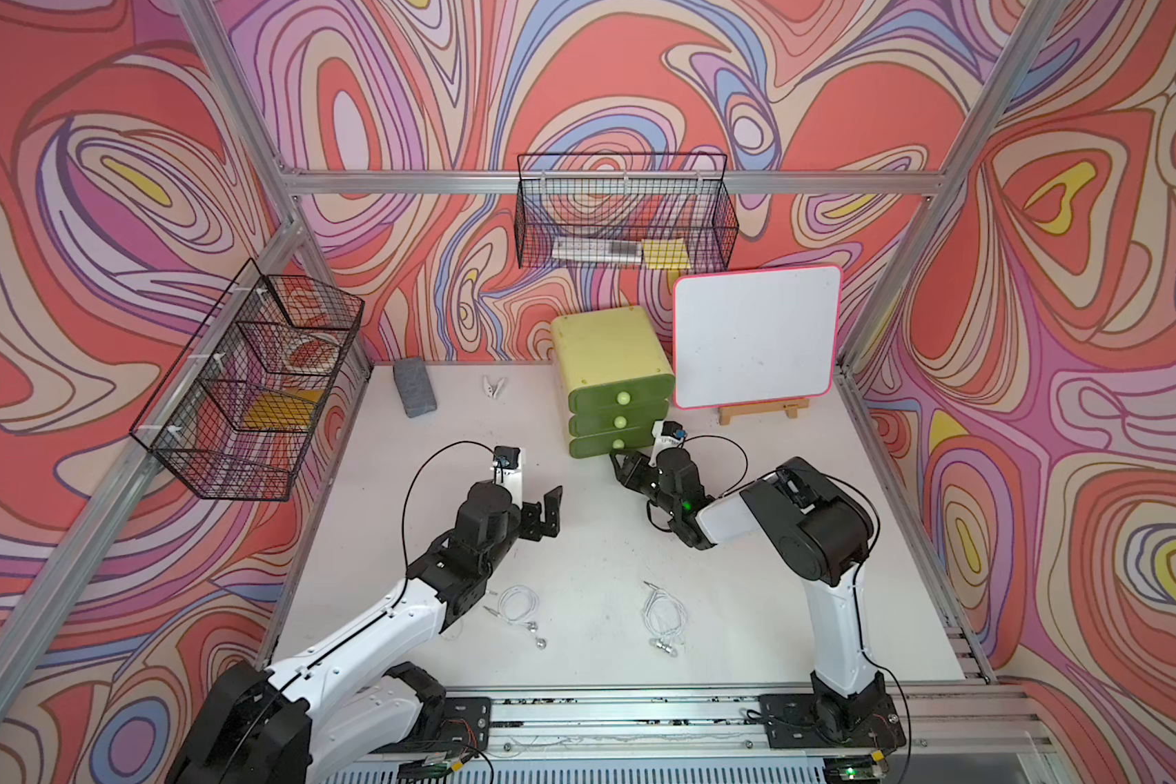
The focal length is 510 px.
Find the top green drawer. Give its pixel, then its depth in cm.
(627, 393), 90.5 cm
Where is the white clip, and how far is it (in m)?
(491, 390), 1.143 m
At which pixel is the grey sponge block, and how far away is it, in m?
(418, 396), 1.141 m
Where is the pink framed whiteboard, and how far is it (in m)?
(753, 341), 1.034 m
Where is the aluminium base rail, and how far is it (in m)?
(551, 744), 0.737 m
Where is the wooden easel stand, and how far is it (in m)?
(792, 408), 1.086 m
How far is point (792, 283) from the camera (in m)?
1.008
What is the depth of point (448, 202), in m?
0.960
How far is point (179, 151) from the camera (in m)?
0.699
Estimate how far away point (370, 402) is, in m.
1.184
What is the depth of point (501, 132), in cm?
87.0
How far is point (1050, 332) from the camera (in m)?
0.720
